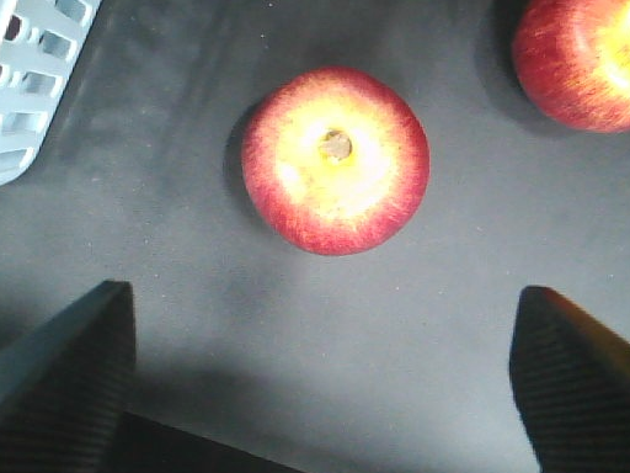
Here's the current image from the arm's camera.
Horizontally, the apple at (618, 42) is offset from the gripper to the right.
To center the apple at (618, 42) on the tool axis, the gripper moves 11.5 cm right and 3.2 cm up.
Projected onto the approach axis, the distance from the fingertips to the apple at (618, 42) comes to 14.8 cm.
